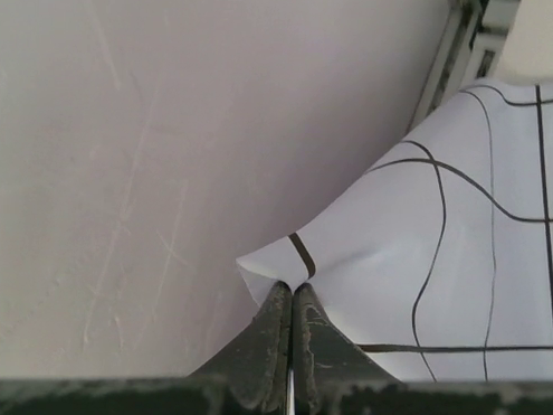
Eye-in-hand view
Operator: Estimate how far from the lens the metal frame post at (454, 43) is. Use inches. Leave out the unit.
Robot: 15.8
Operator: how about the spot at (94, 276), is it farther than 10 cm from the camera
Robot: Yes
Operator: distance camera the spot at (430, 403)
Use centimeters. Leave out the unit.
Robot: 3.1
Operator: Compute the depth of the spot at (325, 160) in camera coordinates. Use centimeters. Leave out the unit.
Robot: 33.5
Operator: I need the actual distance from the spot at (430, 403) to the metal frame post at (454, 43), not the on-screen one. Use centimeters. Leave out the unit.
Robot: 42.4
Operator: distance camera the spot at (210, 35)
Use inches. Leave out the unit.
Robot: 8.7
